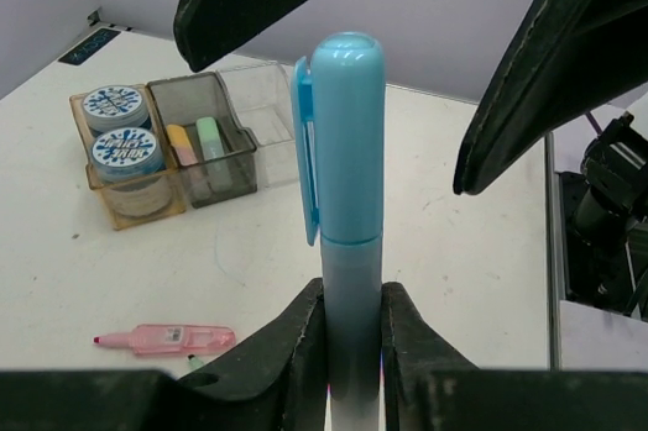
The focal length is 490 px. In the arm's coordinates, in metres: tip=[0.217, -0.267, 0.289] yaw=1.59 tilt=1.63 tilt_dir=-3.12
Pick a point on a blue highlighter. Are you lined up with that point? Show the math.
Blue highlighter: at (336, 92)
Going straight down, the gripper lands at: (357, 292)
Error right in the image: about -0.008 m
Error up in the image: about -0.009 m (measured parallel to the ground, though from here the point appears above the landing spot)
Image right, in the arm's axes = (cos(yaw), sin(yaw)) = (cos(1.59), sin(1.59)) = (-0.019, 1.000)
Image up, in the arm's axes = (-sin(yaw), cos(yaw)) = (-1.000, -0.019)
Move = error right * image right + error up * image up = -0.008 * (-0.019, 1.000) + (-0.009) * (-1.000, -0.019) = (0.009, -0.008) m
New position = tip + move = (0.217, -0.267) + (0.009, -0.008) = (0.226, -0.275) m
Length of the move = sqrt(0.009^2 + (-0.008)^2) = 0.012 m
Lined up (within 0.02 m)? 0.012 < 0.02, so yes
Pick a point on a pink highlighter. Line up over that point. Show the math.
Pink highlighter: at (150, 338)
Going straight down, the gripper lands at: (357, 292)
Error right in the image: about -0.165 m
Error up in the image: about 0.125 m (measured parallel to the ground, though from here the point appears below the landing spot)
Image right, in the arm's axes = (cos(yaw), sin(yaw)) = (cos(1.59), sin(1.59)) = (-0.019, 1.000)
Image up, in the arm's axes = (-sin(yaw), cos(yaw)) = (-1.000, -0.019)
Move = error right * image right + error up * image up = -0.165 * (-0.019, 1.000) + 0.125 * (-1.000, -0.019) = (-0.122, -0.167) m
New position = tip + move = (0.217, -0.267) + (-0.122, -0.167) = (0.095, -0.434) m
Length of the move = sqrt((-0.122)^2 + (-0.167)^2) = 0.207 m
Lined up already (within 0.02 m)? 0.207 >= 0.02, so no
